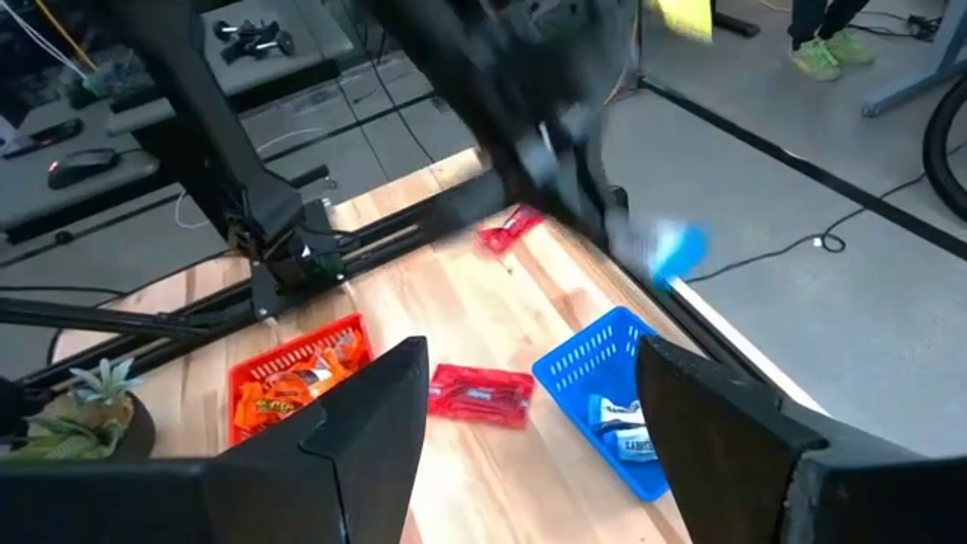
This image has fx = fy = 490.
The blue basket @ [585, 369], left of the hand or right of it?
Right.
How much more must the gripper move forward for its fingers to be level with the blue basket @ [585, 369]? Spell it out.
Thirty-three centimetres.
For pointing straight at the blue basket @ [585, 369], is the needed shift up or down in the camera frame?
Down.
